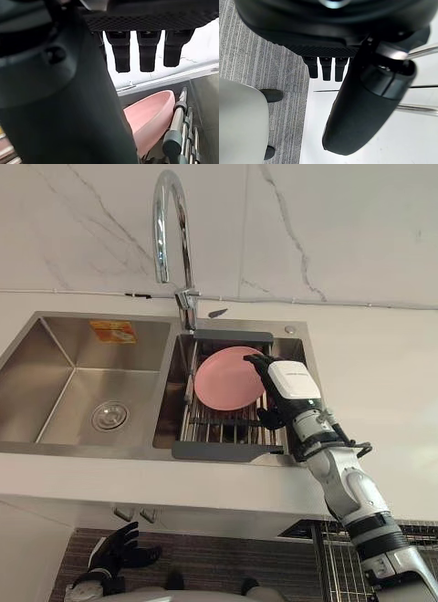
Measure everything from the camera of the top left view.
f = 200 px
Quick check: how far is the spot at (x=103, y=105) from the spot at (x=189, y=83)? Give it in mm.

Around 247 mm

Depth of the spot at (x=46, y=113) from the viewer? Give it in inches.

Around 2.3 in

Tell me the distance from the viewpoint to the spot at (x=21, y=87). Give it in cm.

Around 5.4 cm

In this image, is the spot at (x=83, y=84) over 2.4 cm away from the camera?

Yep

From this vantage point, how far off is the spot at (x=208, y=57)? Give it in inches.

Around 15.7 in

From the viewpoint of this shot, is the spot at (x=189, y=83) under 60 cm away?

Yep

